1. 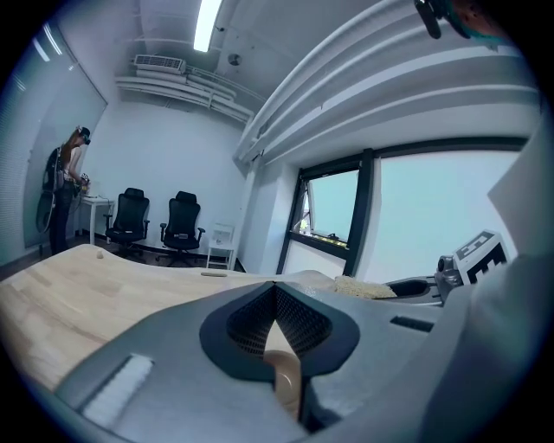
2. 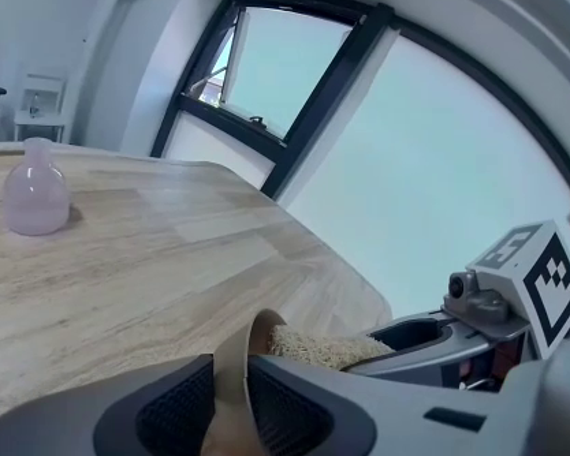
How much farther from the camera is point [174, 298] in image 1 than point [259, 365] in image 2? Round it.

0.2 metres.

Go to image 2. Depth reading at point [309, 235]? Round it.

About 0.7 metres.

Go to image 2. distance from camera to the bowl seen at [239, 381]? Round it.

About 0.1 metres.

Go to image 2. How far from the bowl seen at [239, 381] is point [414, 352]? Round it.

About 0.1 metres.

